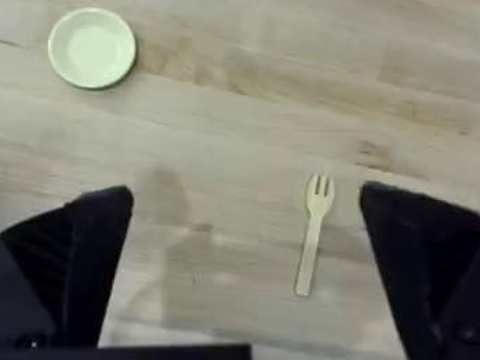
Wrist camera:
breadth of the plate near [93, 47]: 0.079 metres.
